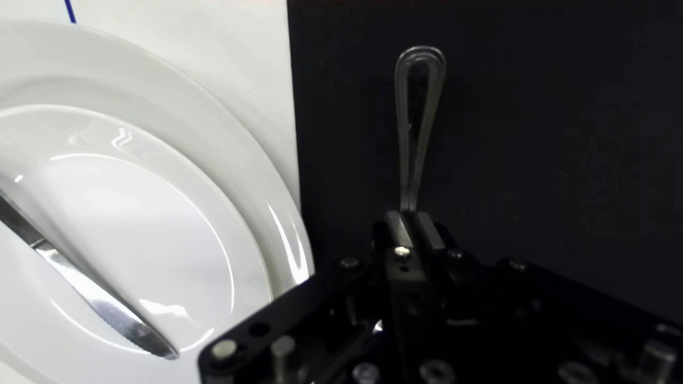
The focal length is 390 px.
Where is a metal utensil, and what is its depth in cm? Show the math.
Position in the image: (420, 55)
Opposite edges: (420, 46), (420, 183)
Size in the image = 183 - 46 = 137 px
Physical size ≈ 6.1 cm
Distance = focal length · physical size / size in the image = 390 · 6.1 / 137 = 17.4 cm
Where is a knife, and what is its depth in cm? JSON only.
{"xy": [117, 313], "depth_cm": 22.9}
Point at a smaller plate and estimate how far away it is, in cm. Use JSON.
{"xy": [121, 201], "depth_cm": 20.8}
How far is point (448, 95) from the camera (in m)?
0.18
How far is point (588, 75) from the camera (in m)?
0.17
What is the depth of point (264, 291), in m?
0.21
